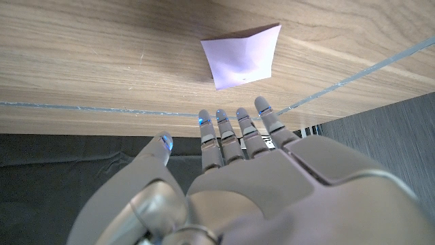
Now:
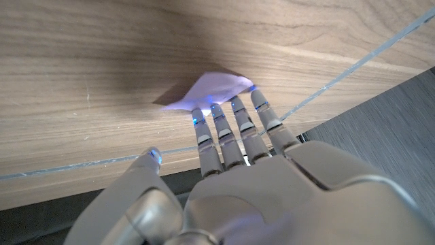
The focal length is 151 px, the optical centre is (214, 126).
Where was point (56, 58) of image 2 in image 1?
[131, 25]
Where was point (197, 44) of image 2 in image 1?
[230, 29]
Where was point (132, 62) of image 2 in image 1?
[179, 36]
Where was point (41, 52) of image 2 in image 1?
[123, 20]
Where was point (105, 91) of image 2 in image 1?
[154, 54]
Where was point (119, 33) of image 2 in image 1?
[177, 13]
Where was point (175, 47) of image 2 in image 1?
[214, 29]
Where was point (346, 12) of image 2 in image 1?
[363, 20]
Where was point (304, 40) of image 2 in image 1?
[322, 38]
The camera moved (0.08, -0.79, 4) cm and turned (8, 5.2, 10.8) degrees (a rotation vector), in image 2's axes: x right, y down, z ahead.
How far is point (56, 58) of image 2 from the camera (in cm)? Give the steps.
Match in image 1: (131, 25)
Lens distortion: small, but non-square pixels can throw off triangulation
Depth by eye ≈ 9.3 cm
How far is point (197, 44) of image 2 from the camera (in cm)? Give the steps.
Match in image 1: (230, 29)
Lens distortion: small, but non-square pixels can throw off triangulation
Depth by eye ≈ 10.8 cm
